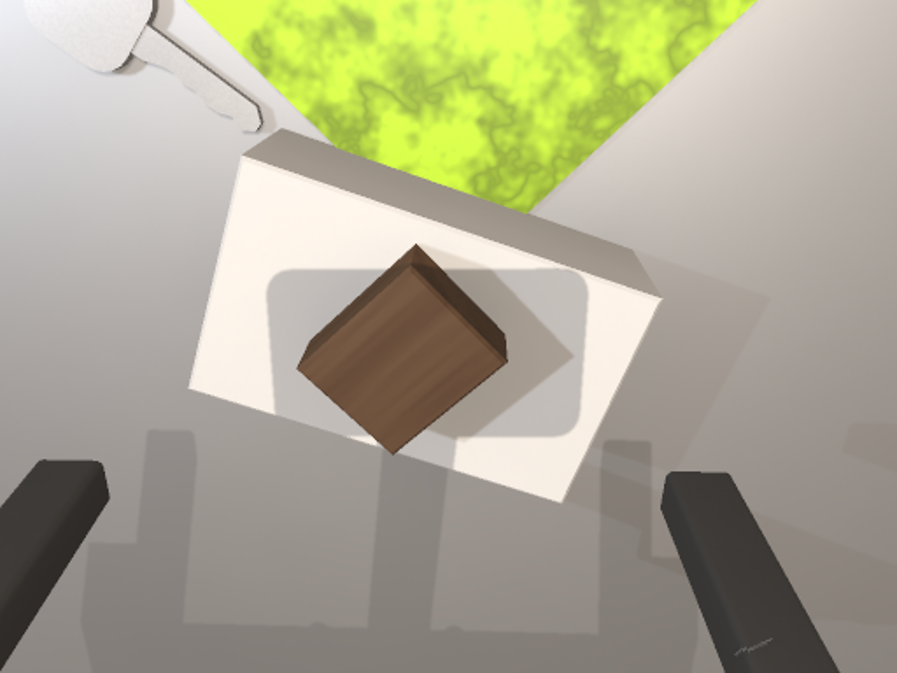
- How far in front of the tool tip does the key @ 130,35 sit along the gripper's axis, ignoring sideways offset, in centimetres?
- About 6.7 cm
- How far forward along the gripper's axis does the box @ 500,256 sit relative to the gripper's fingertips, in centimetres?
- About 3.0 cm
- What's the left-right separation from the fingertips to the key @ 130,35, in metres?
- 0.061 m to the left
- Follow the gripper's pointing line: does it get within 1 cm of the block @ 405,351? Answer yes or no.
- No
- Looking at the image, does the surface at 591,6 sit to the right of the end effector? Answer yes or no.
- Yes
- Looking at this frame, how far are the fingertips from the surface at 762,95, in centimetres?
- About 12.6 cm
